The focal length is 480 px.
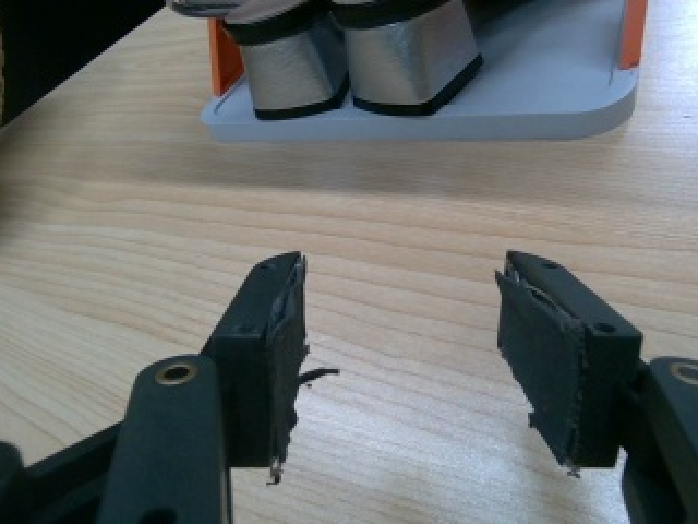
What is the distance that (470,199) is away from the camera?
18.9 cm

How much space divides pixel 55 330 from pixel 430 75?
0.206m

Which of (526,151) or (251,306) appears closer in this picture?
(251,306)

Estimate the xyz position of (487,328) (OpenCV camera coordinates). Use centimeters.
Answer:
(4.4, 2.1, 14.9)

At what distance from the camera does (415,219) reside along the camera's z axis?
7.54 inches

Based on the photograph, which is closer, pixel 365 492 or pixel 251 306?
pixel 251 306

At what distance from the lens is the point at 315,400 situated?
15.2 cm

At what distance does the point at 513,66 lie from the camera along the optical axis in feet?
0.742

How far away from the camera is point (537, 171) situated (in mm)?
187

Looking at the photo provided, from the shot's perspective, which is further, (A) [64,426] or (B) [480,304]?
(A) [64,426]

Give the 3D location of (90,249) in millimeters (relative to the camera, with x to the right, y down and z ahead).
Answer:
(-139, -6, 258)

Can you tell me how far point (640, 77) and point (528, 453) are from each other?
6.91 inches

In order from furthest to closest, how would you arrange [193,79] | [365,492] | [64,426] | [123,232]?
[193,79] → [123,232] → [64,426] → [365,492]

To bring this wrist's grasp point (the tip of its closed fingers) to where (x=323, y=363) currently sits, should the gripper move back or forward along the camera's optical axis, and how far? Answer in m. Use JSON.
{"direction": "forward", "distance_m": 0.049}

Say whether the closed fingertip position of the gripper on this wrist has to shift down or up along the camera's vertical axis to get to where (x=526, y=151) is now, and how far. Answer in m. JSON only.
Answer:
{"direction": "up", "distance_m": 0.053}

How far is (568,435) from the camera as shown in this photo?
0.243 ft

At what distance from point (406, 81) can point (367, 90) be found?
0.080 feet

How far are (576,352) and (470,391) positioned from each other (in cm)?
7.2

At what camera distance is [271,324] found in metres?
0.075

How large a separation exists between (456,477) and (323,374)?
0.176ft

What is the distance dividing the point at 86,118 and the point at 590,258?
1.324 feet

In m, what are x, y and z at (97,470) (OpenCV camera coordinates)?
(-0.033, 0.028, 0.064)

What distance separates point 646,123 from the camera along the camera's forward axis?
0.185 metres

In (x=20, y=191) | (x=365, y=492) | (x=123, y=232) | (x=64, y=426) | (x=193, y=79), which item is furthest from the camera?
(x=193, y=79)

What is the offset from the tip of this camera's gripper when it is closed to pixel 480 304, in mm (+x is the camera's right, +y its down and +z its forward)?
(31, 8, 43)

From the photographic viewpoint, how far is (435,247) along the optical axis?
0.178 metres

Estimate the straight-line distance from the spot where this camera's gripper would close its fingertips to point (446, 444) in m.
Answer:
0.050
